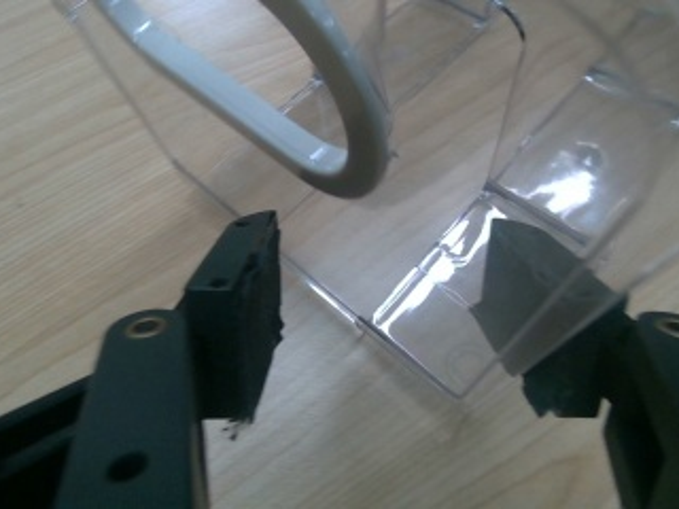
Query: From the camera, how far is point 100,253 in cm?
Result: 19.1 cm
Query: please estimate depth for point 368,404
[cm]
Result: 15.5 cm
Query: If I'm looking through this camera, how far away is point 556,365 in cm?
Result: 8.1 cm
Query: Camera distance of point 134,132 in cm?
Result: 21.8 cm
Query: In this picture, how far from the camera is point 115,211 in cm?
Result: 20.0 cm
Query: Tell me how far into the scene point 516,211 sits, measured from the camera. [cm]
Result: 18.2 cm
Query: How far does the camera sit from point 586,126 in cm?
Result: 19.1 cm
